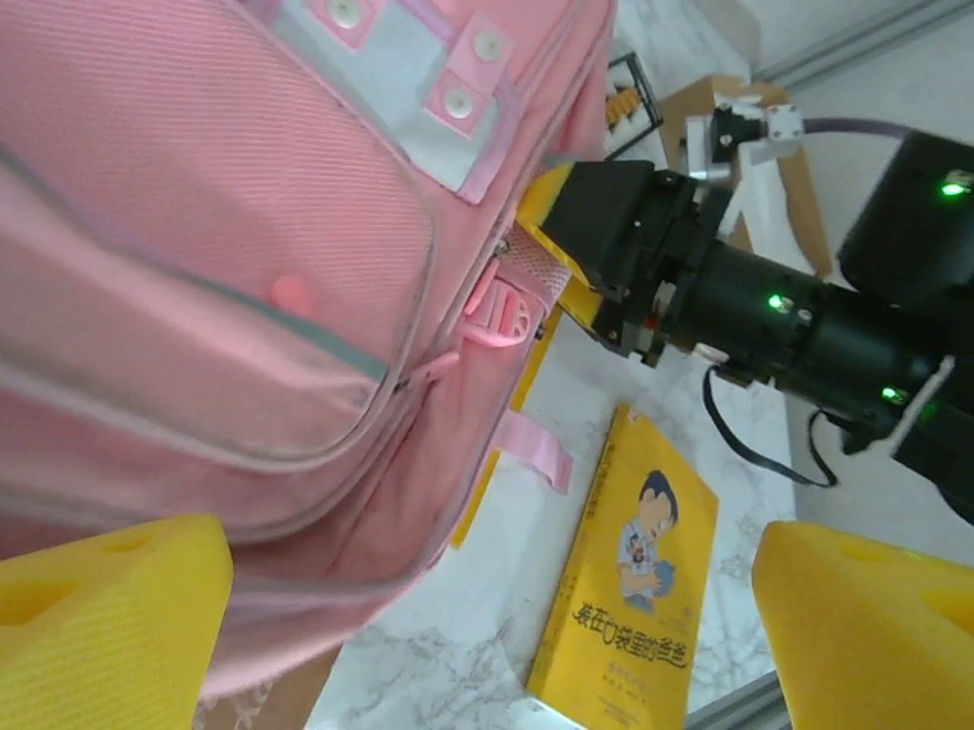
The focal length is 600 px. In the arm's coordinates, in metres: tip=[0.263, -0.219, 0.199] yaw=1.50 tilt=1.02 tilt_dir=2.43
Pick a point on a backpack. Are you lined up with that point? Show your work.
Backpack: pixel (276, 292)
Going straight down, the gripper lands at: (226, 523)
Gap right in the picture ≈ 0.011 m
Gap up in the picture ≈ 0.076 m
Picture right, in the arm's axes = (cos(yaw), sin(yaw)) = (cos(1.50), sin(1.50)) = (0.071, 0.997)
Picture up, in the arm's axes = (-sin(yaw), cos(yaw)) = (-0.997, 0.071)
Move = gap right × picture right + gap up × picture up = 0.011 × (0.071, 0.997) + 0.076 × (-0.997, 0.071) = (-0.075, 0.016) m
Target = tip + move = (0.263, -0.219) + (-0.075, 0.016) = (0.188, -0.203) m
Distance to move = √((-0.075)² + 0.016²) = 0.077 m
Lined up (within 0.02 m)? 0.077 ≥ 0.02, so no
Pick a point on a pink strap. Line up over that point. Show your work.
Pink strap: pixel (519, 437)
Going straight down, the gripper lands at: (226, 523)
Gap right in the picture ≈ 0.197 m
Gap up in the picture ≈ 0.047 m
Picture right, in the arm's axes = (cos(yaw), sin(yaw)) = (cos(1.50), sin(1.50)) = (0.071, 0.997)
Picture up, in the arm's axes = (-sin(yaw), cos(yaw)) = (-0.997, 0.071)
Move = gap right × picture right + gap up × picture up = 0.197 × (0.071, 0.997) + 0.047 × (-0.997, 0.071) = (-0.033, 0.200) m
Target = tip + move = (0.263, -0.219) + (-0.033, 0.200) = (0.230, -0.019) m
Distance to move = √((-0.033)² + 0.200²) = 0.203 m
Already lined up (within 0.02 m)? 0.203 ≥ 0.02, so no
